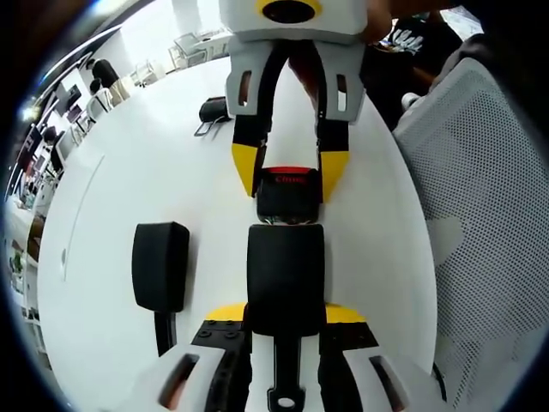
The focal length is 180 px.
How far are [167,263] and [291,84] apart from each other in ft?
1.040

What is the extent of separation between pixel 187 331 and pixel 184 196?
129mm

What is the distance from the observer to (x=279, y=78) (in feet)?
0.884

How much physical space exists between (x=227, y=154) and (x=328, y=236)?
0.136m

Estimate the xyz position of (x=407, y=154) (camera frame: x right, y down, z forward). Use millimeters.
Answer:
(161, -82, 186)

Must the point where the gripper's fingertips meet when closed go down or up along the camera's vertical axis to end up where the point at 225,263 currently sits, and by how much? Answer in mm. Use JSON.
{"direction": "up", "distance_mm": 22}

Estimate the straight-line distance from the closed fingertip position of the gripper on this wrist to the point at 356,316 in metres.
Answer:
0.050

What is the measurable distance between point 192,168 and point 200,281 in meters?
0.124

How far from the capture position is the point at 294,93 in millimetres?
236

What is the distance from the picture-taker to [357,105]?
0.105 metres

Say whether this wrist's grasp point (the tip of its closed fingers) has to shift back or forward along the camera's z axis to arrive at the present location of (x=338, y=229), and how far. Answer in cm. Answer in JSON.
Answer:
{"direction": "forward", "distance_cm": 2.9}

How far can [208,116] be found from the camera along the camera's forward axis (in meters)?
0.200

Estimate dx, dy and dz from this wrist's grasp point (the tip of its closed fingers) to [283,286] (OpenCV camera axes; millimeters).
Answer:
(-3, -19, -16)

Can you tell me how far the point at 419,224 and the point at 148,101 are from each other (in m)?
0.624

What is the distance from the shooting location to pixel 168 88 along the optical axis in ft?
1.094

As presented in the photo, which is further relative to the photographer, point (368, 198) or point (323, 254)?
point (368, 198)

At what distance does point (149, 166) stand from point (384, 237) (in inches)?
11.44

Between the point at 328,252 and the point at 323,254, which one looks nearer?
the point at 323,254

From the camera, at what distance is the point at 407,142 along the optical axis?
0.603ft

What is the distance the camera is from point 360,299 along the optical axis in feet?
0.394

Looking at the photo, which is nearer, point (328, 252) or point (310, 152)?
point (328, 252)

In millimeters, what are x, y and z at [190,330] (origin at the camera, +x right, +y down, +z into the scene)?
(-76, 92, 114)

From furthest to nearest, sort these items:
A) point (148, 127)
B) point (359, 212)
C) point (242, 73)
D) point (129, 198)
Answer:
point (148, 127) → point (129, 198) → point (359, 212) → point (242, 73)

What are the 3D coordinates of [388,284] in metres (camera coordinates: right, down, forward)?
(0.085, 0.054, 0.122)

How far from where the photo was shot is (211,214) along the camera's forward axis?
0.156 meters

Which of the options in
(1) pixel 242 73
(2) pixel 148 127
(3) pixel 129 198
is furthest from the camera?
(2) pixel 148 127

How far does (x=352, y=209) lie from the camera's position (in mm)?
151
